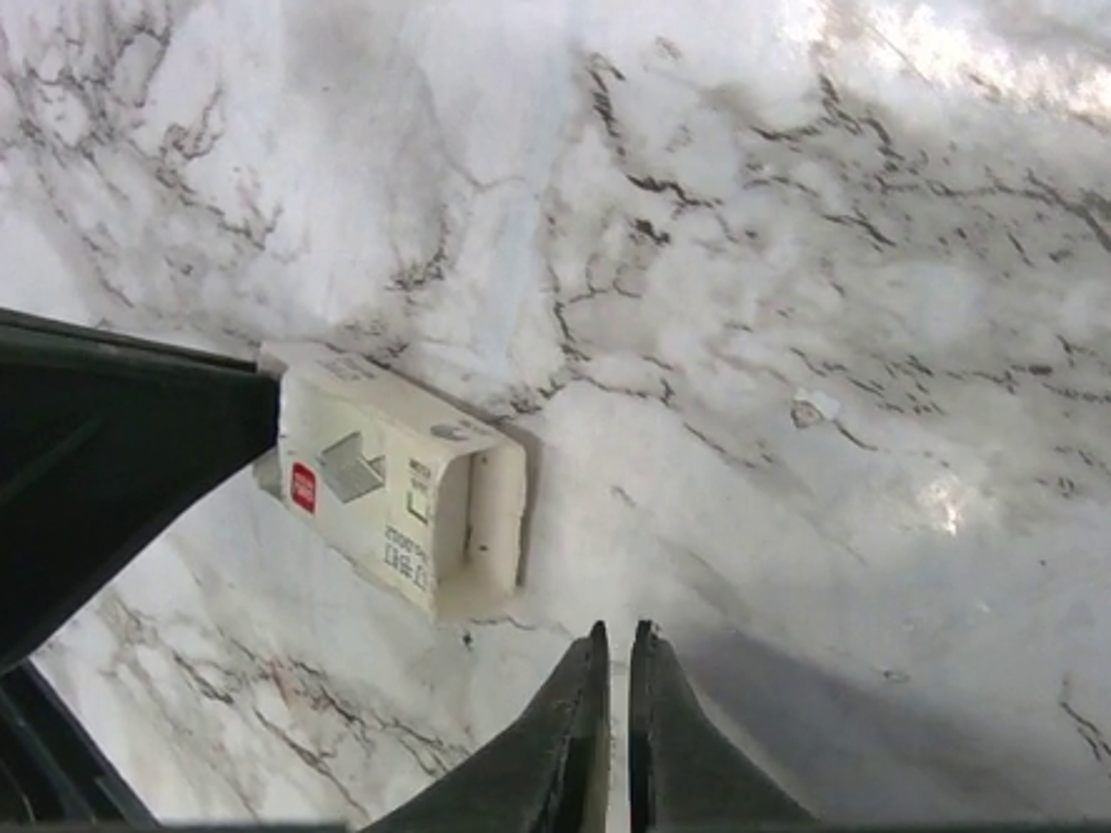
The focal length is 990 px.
What's the range from the camera to the white box? Tell me briefly.
The camera depth at the white box is 0.163 meters.
0.02 meters of clearance, enough for the white box? (yes/no)
no
